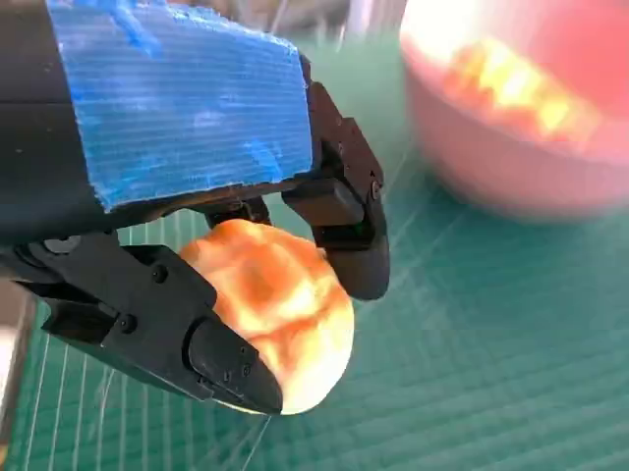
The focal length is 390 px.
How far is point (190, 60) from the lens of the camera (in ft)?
0.198

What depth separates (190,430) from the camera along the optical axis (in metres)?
0.183

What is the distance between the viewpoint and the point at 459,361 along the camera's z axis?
0.698 feet

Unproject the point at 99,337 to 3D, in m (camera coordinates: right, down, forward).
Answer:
(-0.040, 0.019, 0.072)

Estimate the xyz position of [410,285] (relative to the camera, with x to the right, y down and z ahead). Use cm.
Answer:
(6.1, 3.0, 24.4)

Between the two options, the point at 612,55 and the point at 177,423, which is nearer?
the point at 177,423

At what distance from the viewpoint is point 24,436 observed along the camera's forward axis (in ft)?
0.587

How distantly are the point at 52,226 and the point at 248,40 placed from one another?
44 millimetres

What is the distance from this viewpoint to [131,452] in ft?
0.578

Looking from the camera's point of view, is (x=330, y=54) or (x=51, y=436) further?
(x=330, y=54)

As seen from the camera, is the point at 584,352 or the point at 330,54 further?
the point at 330,54

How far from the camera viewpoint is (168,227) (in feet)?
0.868

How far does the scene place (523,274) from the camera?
0.832 ft

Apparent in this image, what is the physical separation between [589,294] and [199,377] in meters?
0.258

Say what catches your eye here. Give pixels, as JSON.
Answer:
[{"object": "blurred bowl", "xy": [511, 148]}, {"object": "bun", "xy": [286, 314]}]

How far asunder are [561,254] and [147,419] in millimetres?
277

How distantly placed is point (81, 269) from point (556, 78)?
342mm

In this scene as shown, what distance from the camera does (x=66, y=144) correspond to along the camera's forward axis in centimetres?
5.2
